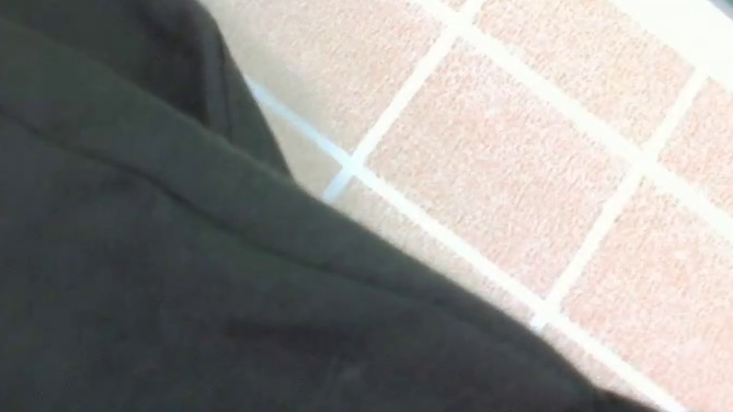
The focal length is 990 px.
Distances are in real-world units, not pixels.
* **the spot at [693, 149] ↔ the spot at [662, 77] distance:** 1.7 centimeters
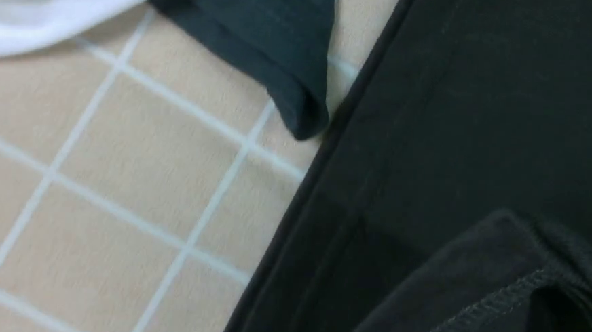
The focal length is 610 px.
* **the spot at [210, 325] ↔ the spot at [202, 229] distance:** 3.2 centimeters
